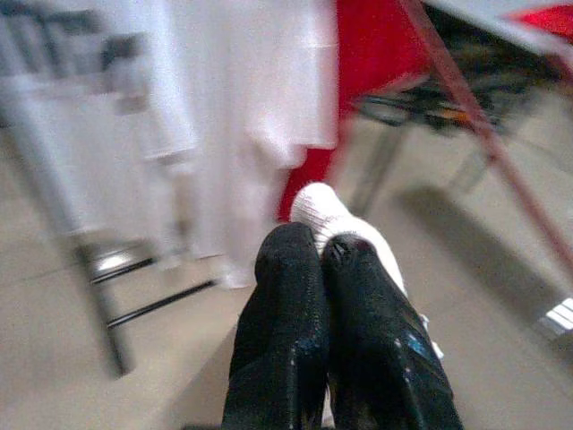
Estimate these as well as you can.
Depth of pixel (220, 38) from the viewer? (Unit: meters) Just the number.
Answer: 0.598
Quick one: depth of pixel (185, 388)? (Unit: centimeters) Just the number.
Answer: 82.0
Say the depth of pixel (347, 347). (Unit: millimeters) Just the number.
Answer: 61
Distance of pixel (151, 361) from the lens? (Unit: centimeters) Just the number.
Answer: 84.4
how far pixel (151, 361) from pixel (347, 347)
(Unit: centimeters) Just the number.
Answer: 90.7
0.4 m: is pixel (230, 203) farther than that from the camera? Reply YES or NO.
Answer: YES
